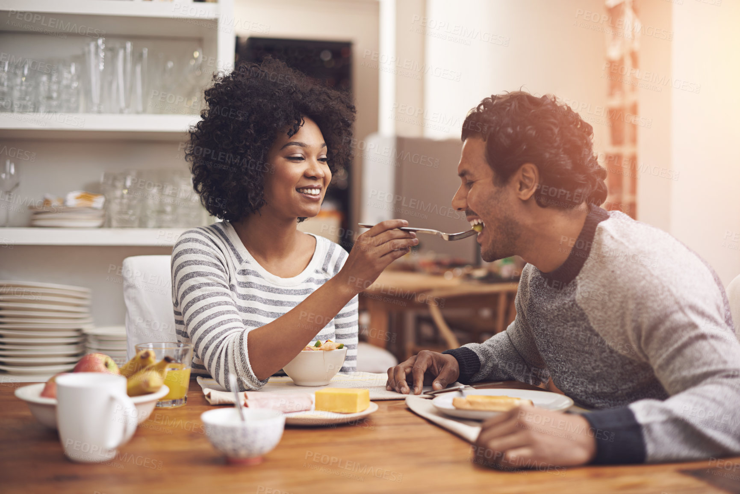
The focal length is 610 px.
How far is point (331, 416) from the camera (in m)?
1.026
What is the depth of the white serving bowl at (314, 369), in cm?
130.9
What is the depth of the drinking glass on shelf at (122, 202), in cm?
227.5
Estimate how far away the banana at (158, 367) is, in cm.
105.8
